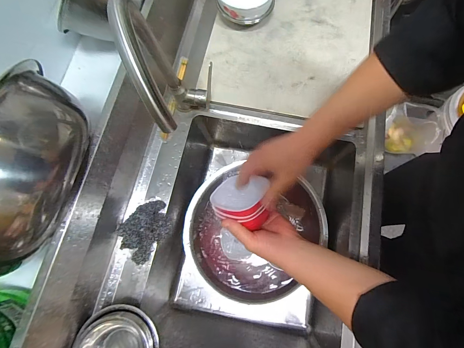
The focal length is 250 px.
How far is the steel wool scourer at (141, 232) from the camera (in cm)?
51.0
